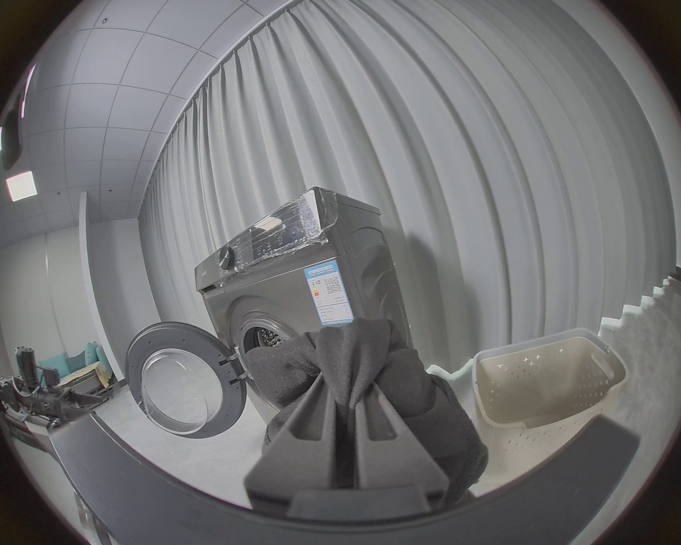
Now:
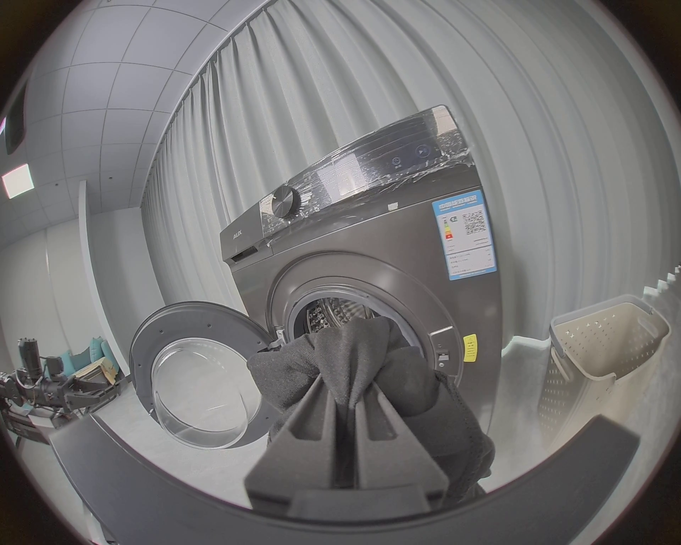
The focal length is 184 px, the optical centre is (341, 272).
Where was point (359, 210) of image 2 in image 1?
[265, 271]
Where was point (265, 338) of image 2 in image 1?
[225, 352]
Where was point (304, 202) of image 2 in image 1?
[238, 260]
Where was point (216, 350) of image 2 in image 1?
[188, 359]
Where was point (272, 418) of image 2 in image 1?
[231, 417]
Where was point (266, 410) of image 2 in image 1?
[227, 409]
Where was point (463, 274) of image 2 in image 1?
[330, 321]
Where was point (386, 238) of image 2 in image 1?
[282, 292]
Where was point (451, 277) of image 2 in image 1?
[322, 323]
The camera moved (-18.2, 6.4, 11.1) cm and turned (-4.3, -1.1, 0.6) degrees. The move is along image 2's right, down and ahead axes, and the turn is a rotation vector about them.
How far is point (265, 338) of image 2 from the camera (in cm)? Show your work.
Same point in image 1: (225, 352)
Lens distortion: too large to triangulate
Estimated depth ≈ 43.6 cm
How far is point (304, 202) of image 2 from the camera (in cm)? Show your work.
Same point in image 1: (238, 260)
Lens distortion: too large to triangulate
Estimated depth ≈ 30.1 cm
